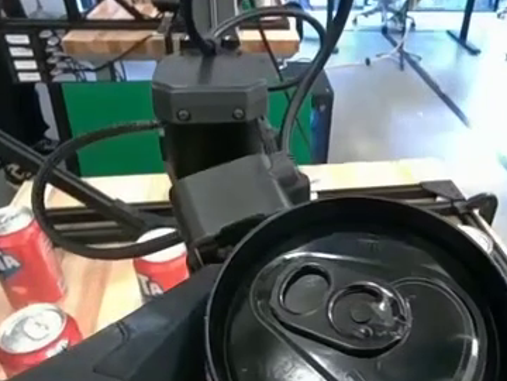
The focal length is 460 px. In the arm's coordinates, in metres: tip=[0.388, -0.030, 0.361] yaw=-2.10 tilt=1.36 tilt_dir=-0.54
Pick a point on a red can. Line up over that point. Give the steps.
Red can: pixel (37, 333)
Spot straight below the gripper: (363, 291)
Gap right in the image ≈ -0.251 m
Gap up in the image ≈ 0.194 m, after correcting for the viewing angle (in raw pixels, the point is below the landing spot)
Image right, in the arm's axes = (cos(yaw), sin(yaw)) = (cos(-2.10), sin(-2.10)) = (-0.505, -0.863)
Image up, in the arm's axes = (-sin(yaw), cos(yaw)) = (0.863, -0.505)
Move = gap right * image right + gap up * image up = -0.251 * (-0.505, -0.863) + 0.194 * (0.863, -0.505) = (0.294, 0.119) m
Target = tip + move = (0.388, -0.030) + (0.294, 0.119) = (0.682, 0.089) m
Length of the move = sqrt(0.294^2 + 0.119^2) = 0.317 m
Lined up to begin with (within 0.02 m)? 0.317 >= 0.02, so no
